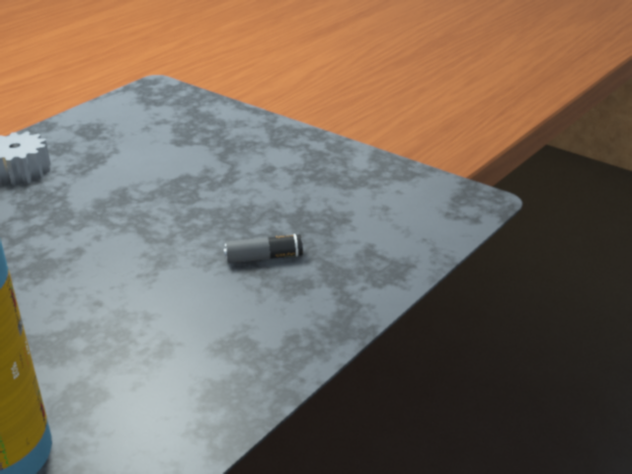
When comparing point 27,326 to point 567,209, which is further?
point 567,209

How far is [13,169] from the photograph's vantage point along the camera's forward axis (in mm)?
658

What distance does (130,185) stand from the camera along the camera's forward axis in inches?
26.07

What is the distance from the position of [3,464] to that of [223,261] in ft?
0.684

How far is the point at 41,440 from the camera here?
0.427 metres

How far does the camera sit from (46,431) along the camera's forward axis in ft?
1.425

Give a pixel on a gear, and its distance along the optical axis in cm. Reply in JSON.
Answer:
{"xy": [23, 158], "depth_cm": 65.5}

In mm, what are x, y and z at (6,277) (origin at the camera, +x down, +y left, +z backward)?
(18, 136, -382)

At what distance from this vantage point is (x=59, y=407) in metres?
0.465

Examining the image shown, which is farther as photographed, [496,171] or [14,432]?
[496,171]

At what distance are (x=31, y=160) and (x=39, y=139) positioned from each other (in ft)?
0.074

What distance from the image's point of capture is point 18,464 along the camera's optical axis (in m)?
0.415

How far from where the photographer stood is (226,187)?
657 millimetres

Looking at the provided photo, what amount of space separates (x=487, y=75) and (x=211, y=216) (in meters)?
0.344

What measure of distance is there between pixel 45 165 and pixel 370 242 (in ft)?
0.880

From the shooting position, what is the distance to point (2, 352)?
1.261 feet

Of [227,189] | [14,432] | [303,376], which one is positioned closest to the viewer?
[14,432]

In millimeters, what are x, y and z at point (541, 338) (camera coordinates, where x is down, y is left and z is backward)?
(167, -373, -1441)
